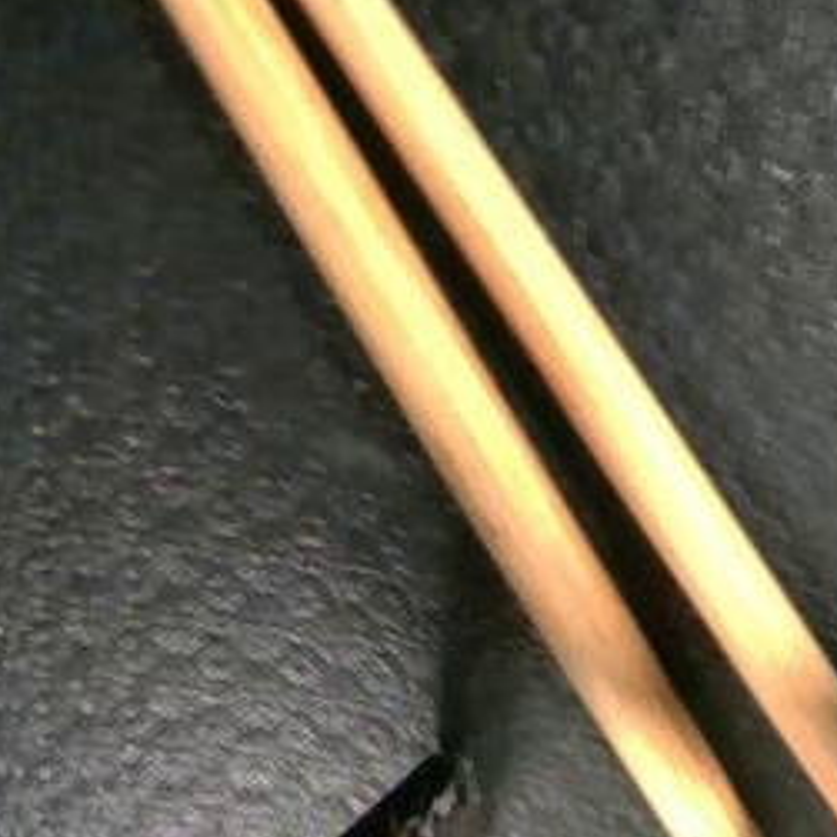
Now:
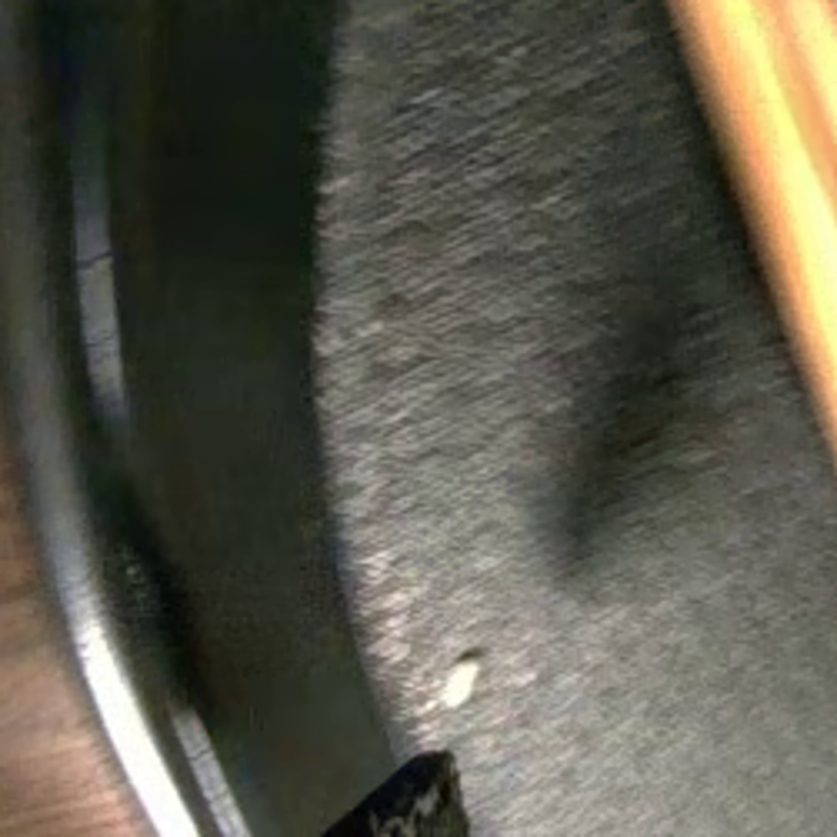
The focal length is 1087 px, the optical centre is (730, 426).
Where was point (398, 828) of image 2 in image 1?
on the gripper
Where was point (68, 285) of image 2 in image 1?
out of view
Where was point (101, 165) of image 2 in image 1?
out of view
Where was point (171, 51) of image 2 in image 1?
out of view
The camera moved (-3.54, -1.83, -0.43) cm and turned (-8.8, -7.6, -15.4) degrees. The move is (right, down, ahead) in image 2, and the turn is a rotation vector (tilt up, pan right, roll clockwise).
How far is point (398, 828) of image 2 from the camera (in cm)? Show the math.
Match in image 1: it moves with the camera, so can't triangulate
Depth: about 7.7 cm
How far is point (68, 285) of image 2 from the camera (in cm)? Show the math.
Match in image 1: out of view, so can't triangulate
Depth: about 8.5 cm
